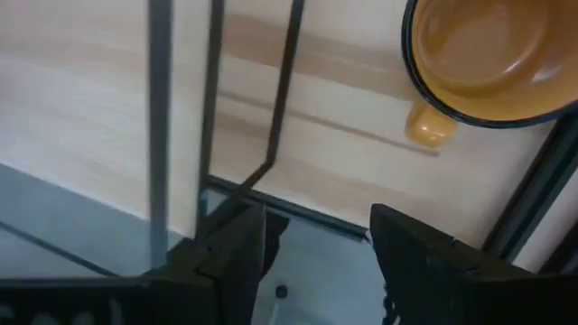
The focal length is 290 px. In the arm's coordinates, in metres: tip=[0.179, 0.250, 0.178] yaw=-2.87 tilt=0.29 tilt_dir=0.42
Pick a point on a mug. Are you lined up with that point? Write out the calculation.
Mug: at (490, 49)
Spot straight below the gripper: (359, 108)
Error right in the image ~ 0.098 m
Error up in the image ~ 0.054 m
Image right, in the arm's axes = (cos(yaw), sin(yaw)) = (cos(-2.87), sin(-2.87)) = (-0.963, -0.268)
Image up, in the arm's axes = (-sin(yaw), cos(yaw)) = (0.268, -0.963)
Move = error right * image right + error up * image up = 0.098 * (-0.963, -0.268) + 0.054 * (0.268, -0.963) = (-0.080, -0.078) m
Target = tip + move = (0.179, 0.250) + (-0.080, -0.078) = (0.099, 0.172) m
Length of the move = sqrt((-0.080)**2 + (-0.078)**2) = 0.112 m
Lined up (within 0.02 m)? 0.112 >= 0.02, so no
